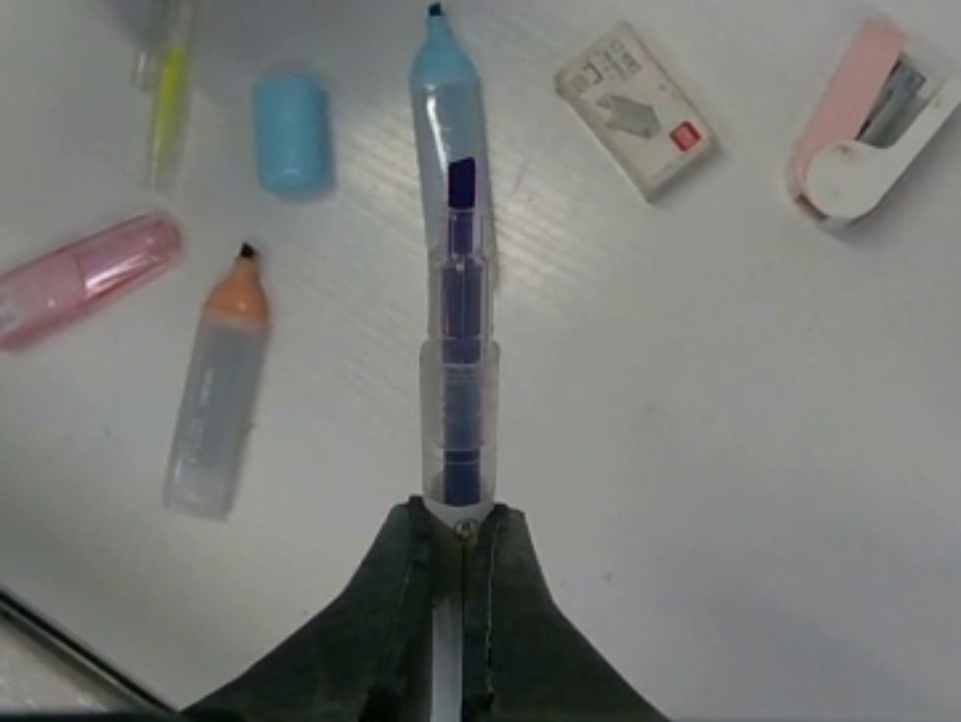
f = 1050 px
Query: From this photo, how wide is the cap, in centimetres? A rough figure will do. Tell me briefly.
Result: That'd be about 3cm.
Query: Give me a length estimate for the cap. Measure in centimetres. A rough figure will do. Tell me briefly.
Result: About 4cm, I think.
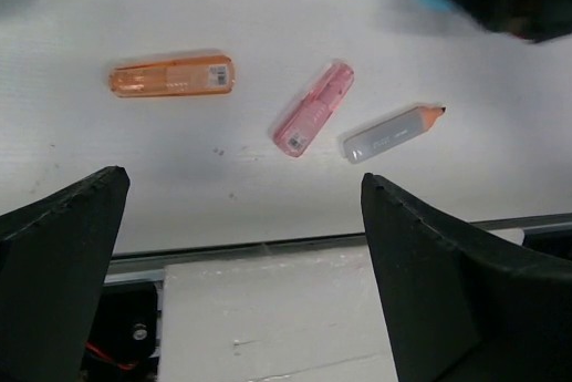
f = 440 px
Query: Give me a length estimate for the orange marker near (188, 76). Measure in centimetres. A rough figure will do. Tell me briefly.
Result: About 8cm, I think.
